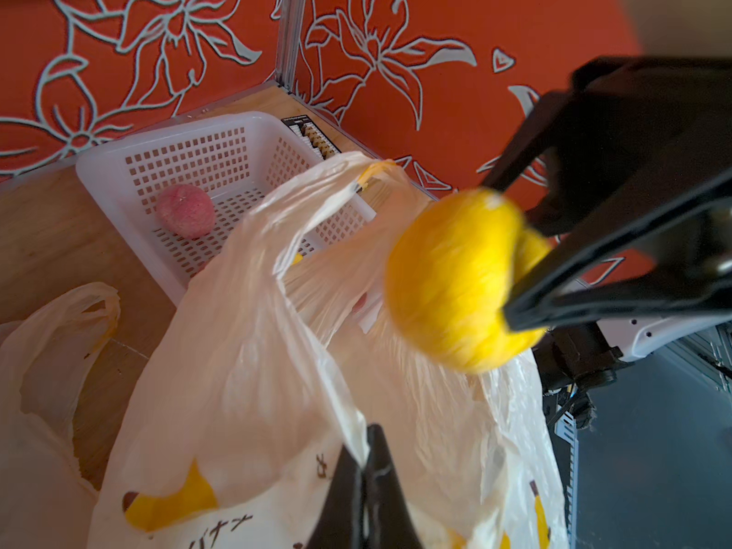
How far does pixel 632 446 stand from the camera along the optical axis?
51.6 cm

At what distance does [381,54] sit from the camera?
2.116 ft

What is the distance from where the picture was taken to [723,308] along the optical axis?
0.113 meters

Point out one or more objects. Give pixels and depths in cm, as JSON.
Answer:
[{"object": "white basket", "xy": [186, 164], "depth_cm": 41.9}]

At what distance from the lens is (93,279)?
36.7 centimetres

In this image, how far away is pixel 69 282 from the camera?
1.169 ft

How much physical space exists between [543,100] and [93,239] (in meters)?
0.499

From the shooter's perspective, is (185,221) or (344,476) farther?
(185,221)

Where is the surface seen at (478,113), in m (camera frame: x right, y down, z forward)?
(0.231, -0.310, 0.624)

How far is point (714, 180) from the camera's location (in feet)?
0.270

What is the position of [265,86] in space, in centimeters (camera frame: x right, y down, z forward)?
(-23.9, -41.7, 71.7)

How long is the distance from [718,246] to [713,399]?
2.819ft

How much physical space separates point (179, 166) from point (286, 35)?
1.547ft

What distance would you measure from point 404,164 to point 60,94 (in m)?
0.624

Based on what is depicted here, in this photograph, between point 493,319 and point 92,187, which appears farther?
point 92,187

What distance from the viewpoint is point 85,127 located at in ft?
1.487

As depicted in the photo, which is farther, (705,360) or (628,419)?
(705,360)

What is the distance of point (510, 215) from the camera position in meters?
0.115
